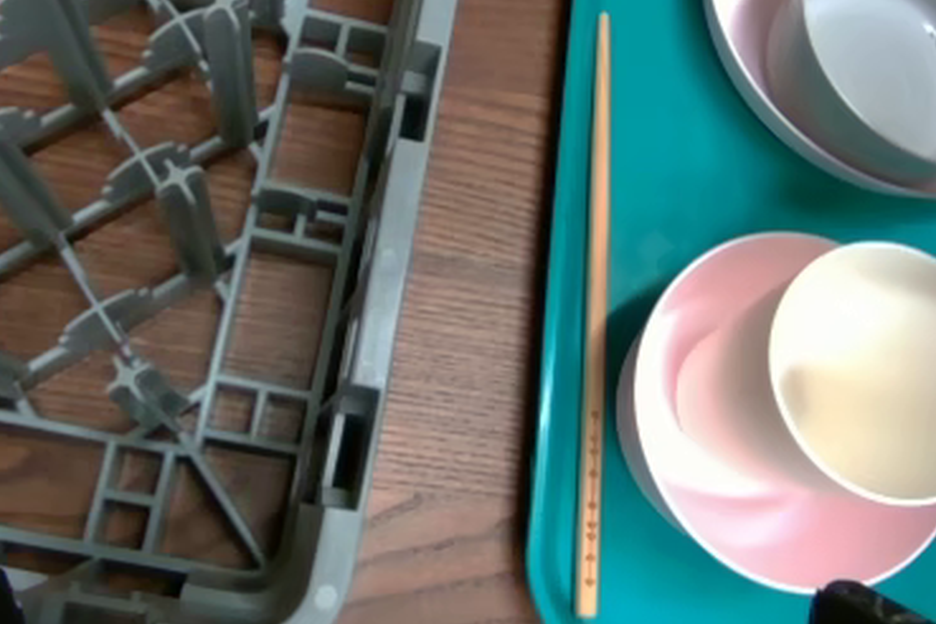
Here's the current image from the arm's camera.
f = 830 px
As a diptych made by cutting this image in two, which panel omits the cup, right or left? Left
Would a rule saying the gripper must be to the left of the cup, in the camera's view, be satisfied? Yes
